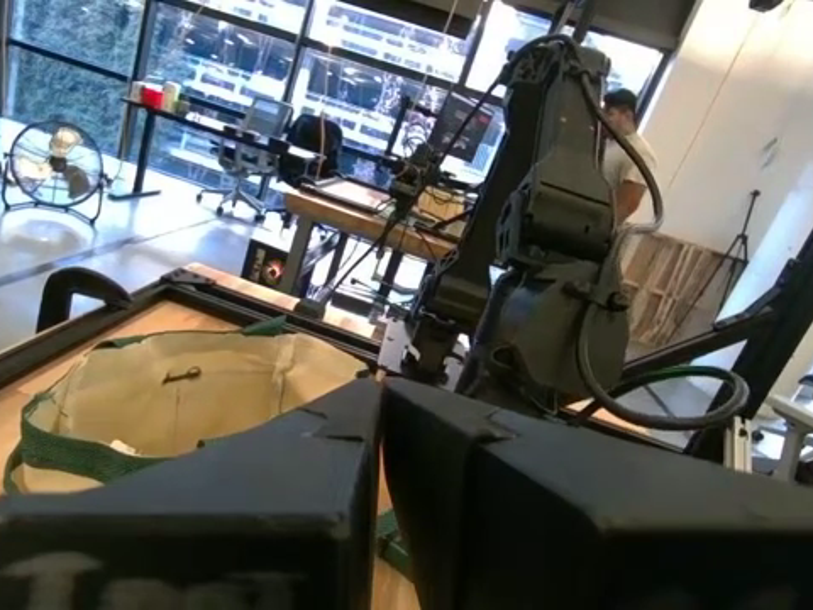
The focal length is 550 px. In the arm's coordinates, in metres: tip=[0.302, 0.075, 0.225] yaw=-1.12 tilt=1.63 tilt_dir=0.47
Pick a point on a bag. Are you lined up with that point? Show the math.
Bag: pixel (178, 412)
Spot straight below the gripper: below the image
Error right in the image ≈ -0.073 m
Error up in the image ≈ 0.220 m
Image right, in the arm's axes = (cos(yaw), sin(yaw)) = (cos(-1.12), sin(-1.12)) = (0.436, -0.900)
Image up, in the arm's axes = (-sin(yaw), cos(yaw)) = (0.900, 0.436)
Move = error right · image right + error up · image up = -0.073 · (0.436, -0.900) + 0.220 · (0.900, 0.436) = (0.166, 0.162) m
Goal = tip + move = (0.302, 0.075) + (0.166, 0.162) = (0.468, 0.237) m
Length of the move = √(0.166² + 0.162²) = 0.232 m
Lined up (within 0.02 m)? 0.232 ≥ 0.02, so no
